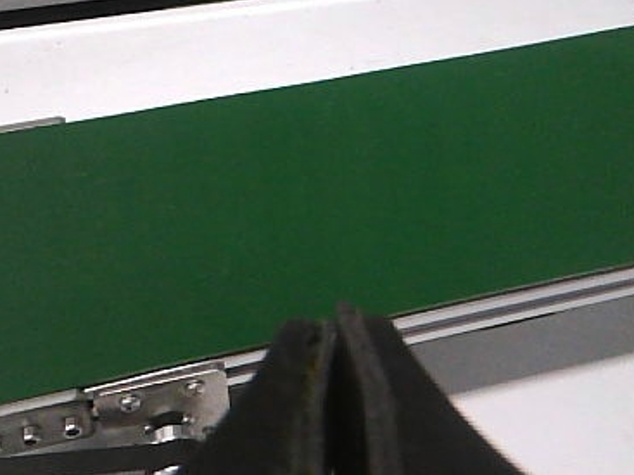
Say whether the spot at pixel [230, 415] sits closer to the lens than the spot at pixel [52, 280] does. Yes or no?
=> yes
Identify whichever of the spot at pixel [234, 232] and the spot at pixel [472, 47] lies farther from the camera.
=> the spot at pixel [472, 47]
What's the camera depth reading for the spot at pixel [310, 33] (inches)?
=> around 22.5 inches
What depth would a depth sensor at the camera report for the spot at pixel [2, 82] (inches)?
=> around 21.4 inches
